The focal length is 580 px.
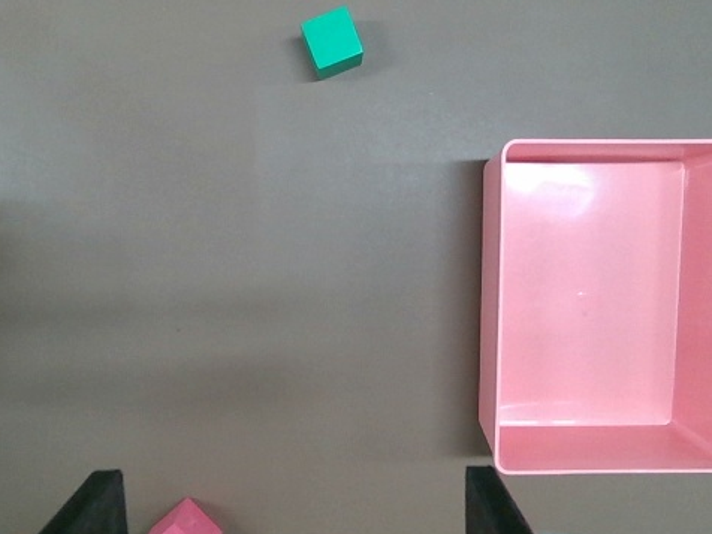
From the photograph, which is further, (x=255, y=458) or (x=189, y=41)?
(x=255, y=458)

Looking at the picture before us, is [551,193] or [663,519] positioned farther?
[663,519]

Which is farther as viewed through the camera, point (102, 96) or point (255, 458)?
point (255, 458)

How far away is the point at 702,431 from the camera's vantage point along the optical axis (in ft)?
2.067

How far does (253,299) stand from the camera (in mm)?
640

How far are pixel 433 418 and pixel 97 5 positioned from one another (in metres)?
0.581

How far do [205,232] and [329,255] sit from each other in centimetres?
13.9

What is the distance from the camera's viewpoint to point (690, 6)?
2.041 ft

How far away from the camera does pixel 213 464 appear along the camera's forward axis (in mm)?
657

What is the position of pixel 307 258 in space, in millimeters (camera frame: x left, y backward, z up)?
(54, -638, 10)

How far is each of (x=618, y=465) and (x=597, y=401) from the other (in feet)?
0.315

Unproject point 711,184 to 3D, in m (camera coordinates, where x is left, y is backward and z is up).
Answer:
(-0.376, -0.622, 0.087)

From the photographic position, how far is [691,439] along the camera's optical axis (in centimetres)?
63.8

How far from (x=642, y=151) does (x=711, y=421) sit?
0.291 meters

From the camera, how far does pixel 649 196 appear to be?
2.119ft

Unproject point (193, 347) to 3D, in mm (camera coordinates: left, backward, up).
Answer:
(182, -643, -91)

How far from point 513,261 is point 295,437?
1.036 feet

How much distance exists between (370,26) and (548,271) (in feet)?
1.082

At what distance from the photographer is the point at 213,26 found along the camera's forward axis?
60.8cm

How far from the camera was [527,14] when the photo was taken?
24.34 inches

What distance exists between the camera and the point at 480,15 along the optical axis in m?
0.617
